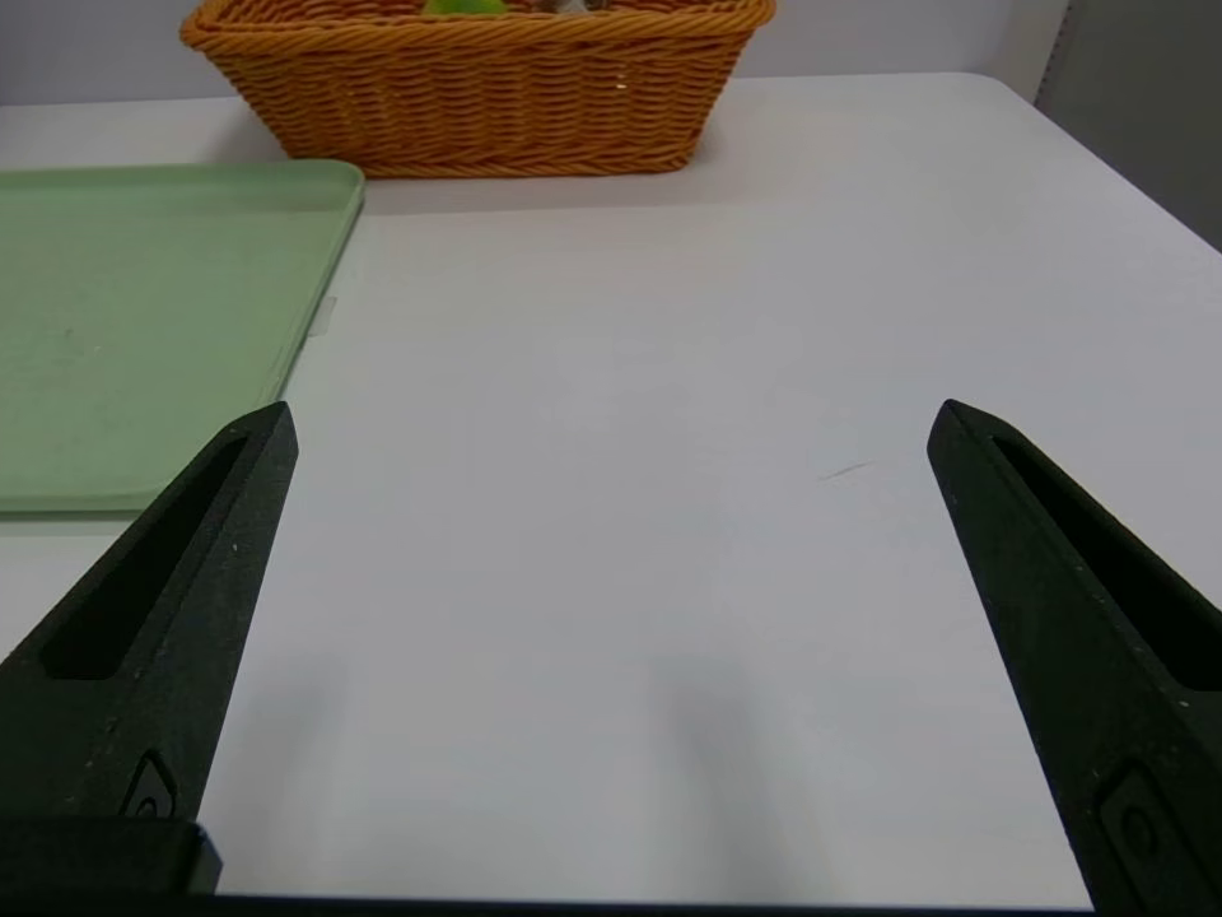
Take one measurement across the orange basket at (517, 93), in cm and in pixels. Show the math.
True size ~ 24.3 cm
Opposite edges: (237, 89), (721, 89)
Size in the image = 721 - 237 = 484 px
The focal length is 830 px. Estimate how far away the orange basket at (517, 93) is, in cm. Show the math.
Depth = focal length * true size / size in the image = 830 * 24.3 / 484 = 41.7 cm
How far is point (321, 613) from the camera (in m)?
0.24
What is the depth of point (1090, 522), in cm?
9.1
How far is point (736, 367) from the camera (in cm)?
31.6
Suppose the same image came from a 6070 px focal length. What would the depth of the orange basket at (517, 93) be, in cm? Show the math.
Depth = focal length * true size / size in the image = 6070 * 24.3 / 484 = 304.8 cm
